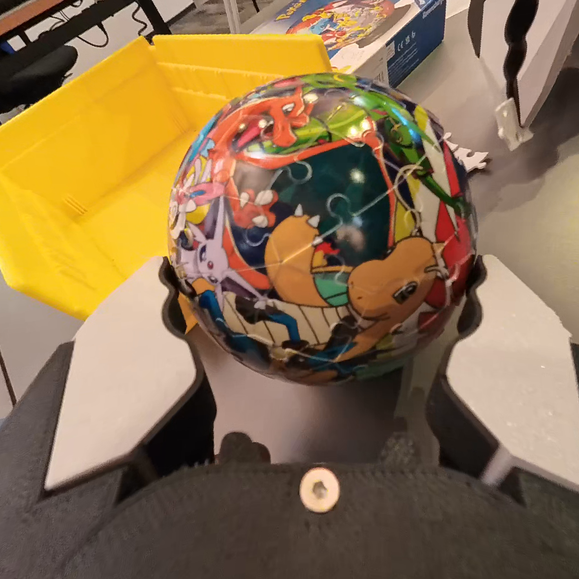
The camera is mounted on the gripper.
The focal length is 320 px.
> Estimate the camera's range to point (426, 258). [mm] Return JSON.
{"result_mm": 87}
> What distance is there between point (13, 132) and point (169, 263)? [mm] Return JSON.
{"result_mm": 339}
> Camera-to-point (269, 390) range? [mm] Return JSON.
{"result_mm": 194}
> What's the distance from my viewpoint to point (169, 263)? [mm] Return JSON.
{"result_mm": 119}
> Work out whether point (446, 46) or point (313, 175) is the more distant one. Return JSON.
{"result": "point (446, 46)"}
> What's the spatial distance between point (426, 258) and point (269, 390)? [mm] Return JSON.
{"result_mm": 136}
> Let me know the depth of point (1, 338). [mm] Return JSON.
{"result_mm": 326}
> What is the depth value of point (13, 132)? [mm] Return JSON.
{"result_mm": 330}
